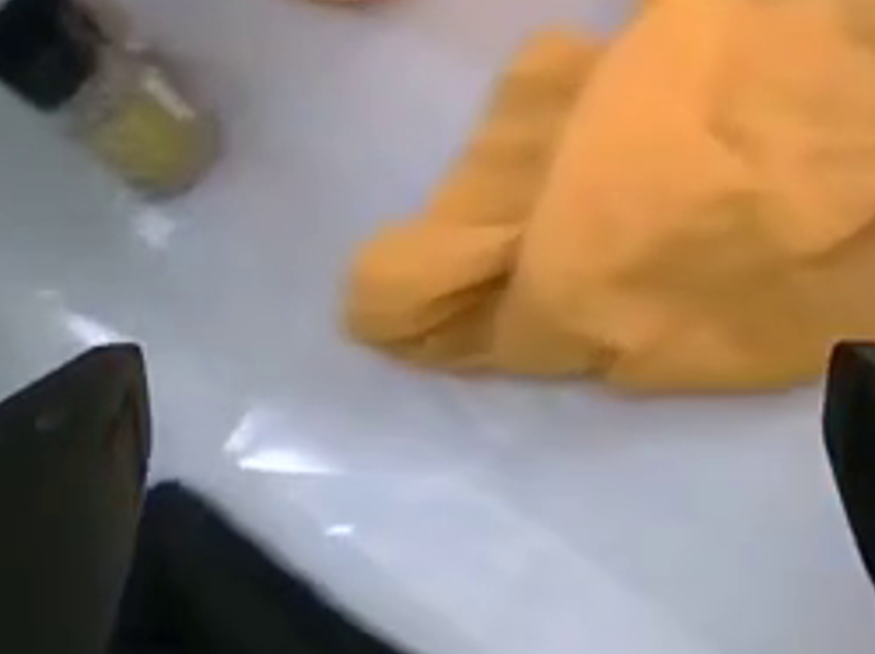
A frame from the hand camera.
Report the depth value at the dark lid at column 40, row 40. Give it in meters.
0.418 metres

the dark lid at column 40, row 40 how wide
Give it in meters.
0.042 metres

